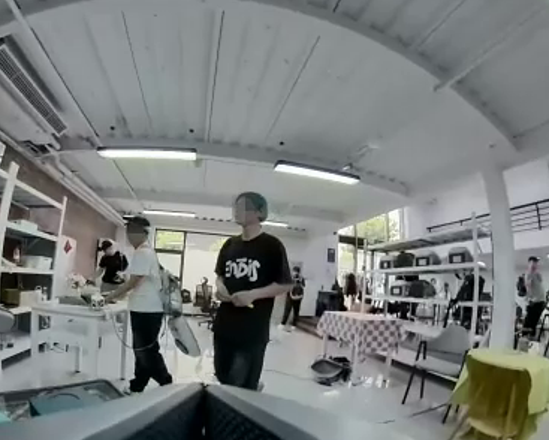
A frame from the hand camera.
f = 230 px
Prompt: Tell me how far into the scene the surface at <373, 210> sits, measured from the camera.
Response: Roughly 4.77 meters.

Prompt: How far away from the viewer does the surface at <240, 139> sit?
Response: Roughly 2.93 meters.

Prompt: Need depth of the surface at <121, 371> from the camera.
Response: Roughly 1.45 meters.

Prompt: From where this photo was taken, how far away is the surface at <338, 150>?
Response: Roughly 3.14 meters.

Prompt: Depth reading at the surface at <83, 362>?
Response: Roughly 1.47 meters.

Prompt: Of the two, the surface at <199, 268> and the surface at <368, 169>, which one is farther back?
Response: The surface at <199, 268>.

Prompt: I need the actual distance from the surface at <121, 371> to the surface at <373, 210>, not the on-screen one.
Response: Roughly 5.02 meters.

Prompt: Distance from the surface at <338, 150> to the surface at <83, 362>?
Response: Roughly 4.05 meters.

